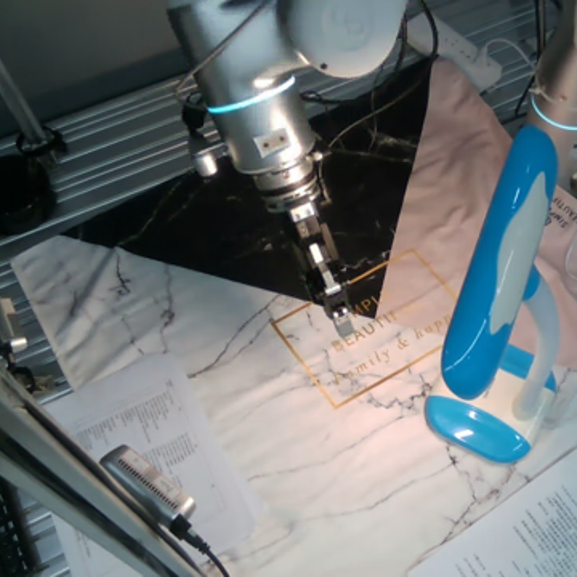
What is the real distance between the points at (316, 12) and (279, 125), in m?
0.168
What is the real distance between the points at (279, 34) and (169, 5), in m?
0.114
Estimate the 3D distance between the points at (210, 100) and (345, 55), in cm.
19.0
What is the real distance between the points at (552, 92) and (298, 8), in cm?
53.0
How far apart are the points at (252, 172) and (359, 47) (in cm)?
21.2
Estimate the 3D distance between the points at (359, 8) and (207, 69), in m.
0.194
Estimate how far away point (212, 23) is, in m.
0.724
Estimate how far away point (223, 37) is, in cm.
73.1
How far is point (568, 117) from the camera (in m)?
1.089
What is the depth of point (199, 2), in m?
0.715
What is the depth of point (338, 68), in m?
0.664
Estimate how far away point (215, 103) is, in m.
0.772
